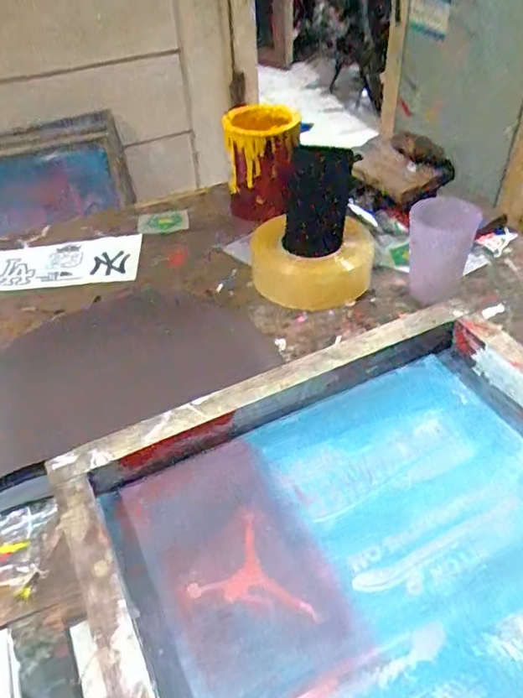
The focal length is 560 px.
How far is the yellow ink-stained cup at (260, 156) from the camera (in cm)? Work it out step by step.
Opposite edges: (260, 103), (260, 223)
Actual size ≈ 17.9 cm
Apparent size = 223 − 103 = 120 px
Depth = focal length × actual size ÷ apparent size = 560 × 17.9 ÷ 120 = 83.5 cm
